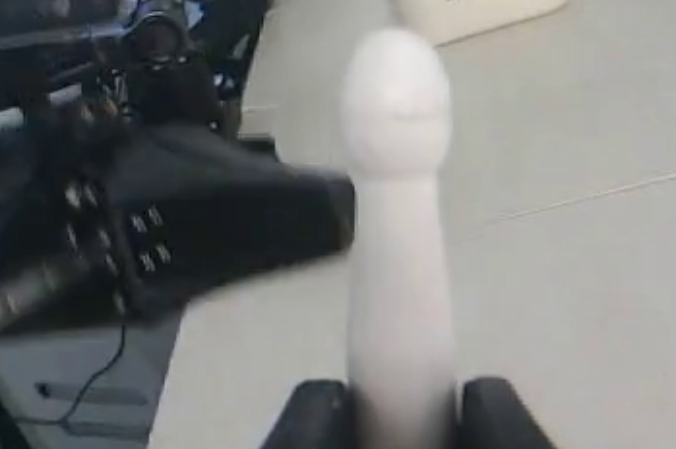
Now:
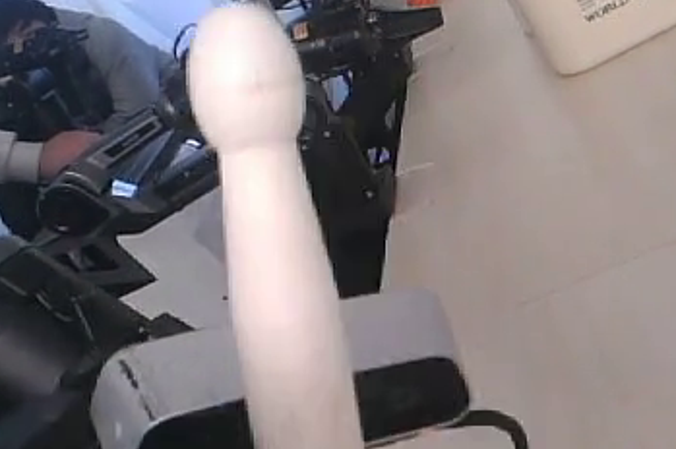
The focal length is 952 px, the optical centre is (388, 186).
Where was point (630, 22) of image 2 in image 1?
[484, 9]
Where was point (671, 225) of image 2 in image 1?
[485, 207]
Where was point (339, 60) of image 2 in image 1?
out of view
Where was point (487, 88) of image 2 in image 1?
[342, 41]
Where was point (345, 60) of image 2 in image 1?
out of view
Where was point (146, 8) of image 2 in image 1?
out of view
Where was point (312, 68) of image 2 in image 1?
out of view
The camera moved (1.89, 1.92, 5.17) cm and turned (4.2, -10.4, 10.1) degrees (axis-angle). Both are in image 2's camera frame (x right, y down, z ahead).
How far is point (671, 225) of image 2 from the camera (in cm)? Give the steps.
In image 1: (485, 207)
Lens distortion: small
Without the rotation = (485, 207) rotated by (-4.2, 10.4, -10.1) degrees = (673, 245)
Shift in y = 245 - 225 = 20 px
Pixels from centre = 245 - 186 = 59 px
Depth = (focal length * move down - pixels from centre * move ahead) / shift = (952 * 1.92 - 59 * 5.17) / 20 = (1827.84 - 305.03) / 20 = 1522.81 / 20 = 76.1 cm
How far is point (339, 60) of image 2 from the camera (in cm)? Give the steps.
In image 1: out of view, so can't triangulate
Depth: about 108.1 cm
